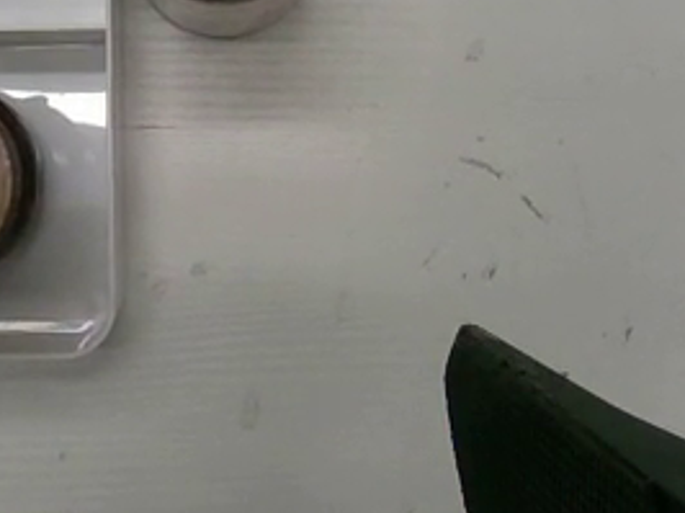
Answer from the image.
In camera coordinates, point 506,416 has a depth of 12.7 centimeters.
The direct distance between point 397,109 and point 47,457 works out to 17.2 centimeters.
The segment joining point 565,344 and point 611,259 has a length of 3.3 centimeters.
